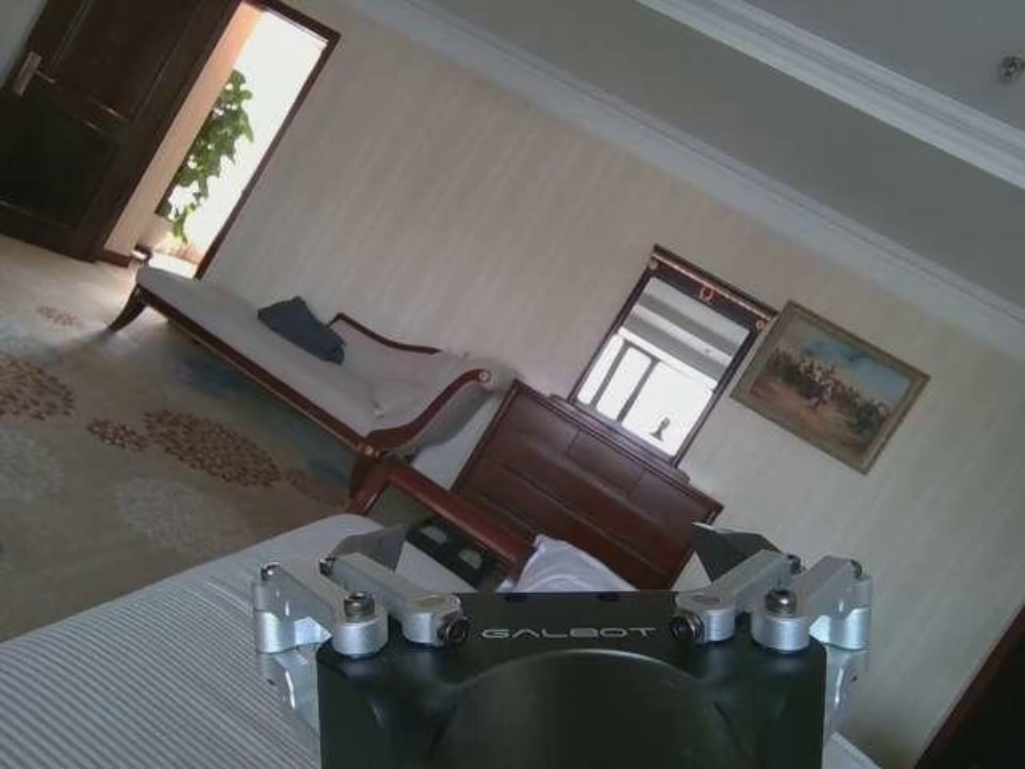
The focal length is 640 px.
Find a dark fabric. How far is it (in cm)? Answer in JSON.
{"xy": [290, 319], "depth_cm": 338.6}
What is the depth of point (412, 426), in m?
2.871
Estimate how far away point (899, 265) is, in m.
3.238
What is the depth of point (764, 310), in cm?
328.4
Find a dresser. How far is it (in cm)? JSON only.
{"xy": [550, 471], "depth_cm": 302.3}
